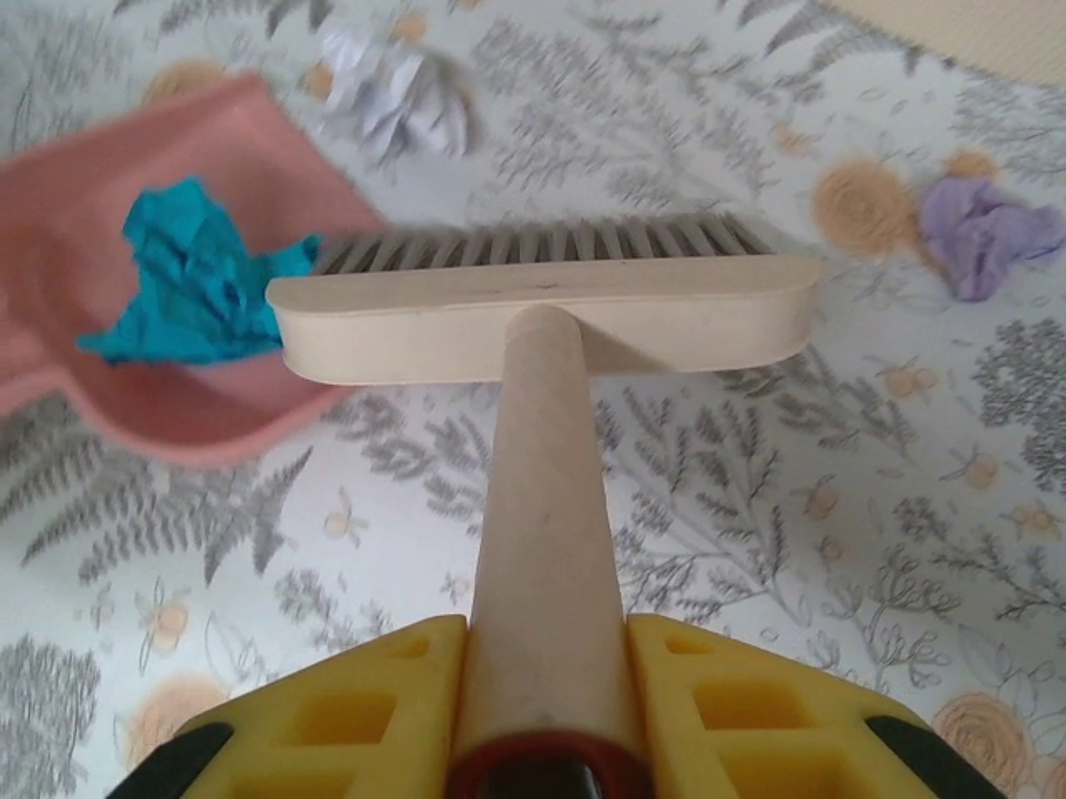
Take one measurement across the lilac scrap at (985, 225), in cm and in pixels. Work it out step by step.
Actual size ≈ 4.5 cm
Endpoints: (949, 174), (1013, 264)
Size in pixels = √((1013 - 949)² + (264 - 174)²) = 110 px
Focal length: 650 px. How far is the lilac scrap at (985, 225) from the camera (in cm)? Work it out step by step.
Distance = focal length × actual size / size in pixels = 650 × 4.5 / 110 = 26.6 cm
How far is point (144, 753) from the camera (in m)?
0.228
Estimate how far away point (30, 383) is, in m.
0.190
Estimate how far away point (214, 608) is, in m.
0.238
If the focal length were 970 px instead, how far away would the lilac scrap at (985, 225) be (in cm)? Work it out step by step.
Distance = focal length × actual size / size in pixels = 970 × 4.5 / 110 = 39.7 cm
